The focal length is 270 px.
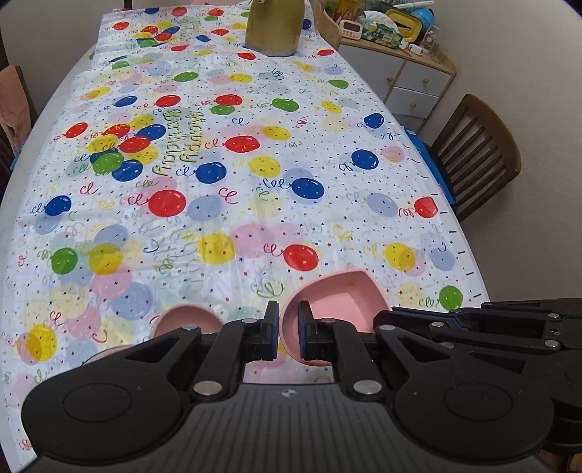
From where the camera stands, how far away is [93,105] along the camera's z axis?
389 millimetres

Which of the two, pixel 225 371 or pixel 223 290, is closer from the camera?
pixel 225 371

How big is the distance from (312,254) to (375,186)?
6.71 inches

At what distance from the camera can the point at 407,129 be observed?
1056mm

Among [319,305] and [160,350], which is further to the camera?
[319,305]

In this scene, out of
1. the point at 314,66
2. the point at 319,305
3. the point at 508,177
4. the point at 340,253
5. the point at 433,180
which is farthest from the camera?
the point at 508,177

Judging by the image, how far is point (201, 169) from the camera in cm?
36.1

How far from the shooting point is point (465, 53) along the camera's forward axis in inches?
29.78

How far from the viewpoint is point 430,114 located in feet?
3.512

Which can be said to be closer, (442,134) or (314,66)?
(314,66)

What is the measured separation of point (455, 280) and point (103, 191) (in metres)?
0.531

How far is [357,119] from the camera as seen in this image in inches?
19.20

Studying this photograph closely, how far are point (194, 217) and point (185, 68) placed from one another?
1.320 feet

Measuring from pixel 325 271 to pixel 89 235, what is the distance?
30.7cm

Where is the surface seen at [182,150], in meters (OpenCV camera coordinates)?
(-0.158, -0.138, 0.372)

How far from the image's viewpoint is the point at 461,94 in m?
0.868

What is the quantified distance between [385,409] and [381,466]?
0.052 ft

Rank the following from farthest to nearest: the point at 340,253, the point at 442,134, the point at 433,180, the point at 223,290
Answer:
the point at 442,134, the point at 433,180, the point at 340,253, the point at 223,290

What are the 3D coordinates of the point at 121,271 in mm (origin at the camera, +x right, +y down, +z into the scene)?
(-192, 34, 273)

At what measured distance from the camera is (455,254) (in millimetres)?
376

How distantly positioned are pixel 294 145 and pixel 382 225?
0.597 feet

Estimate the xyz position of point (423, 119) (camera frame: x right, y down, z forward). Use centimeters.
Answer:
(65.4, -59.0, 109.5)

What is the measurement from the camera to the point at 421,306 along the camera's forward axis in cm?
32.9
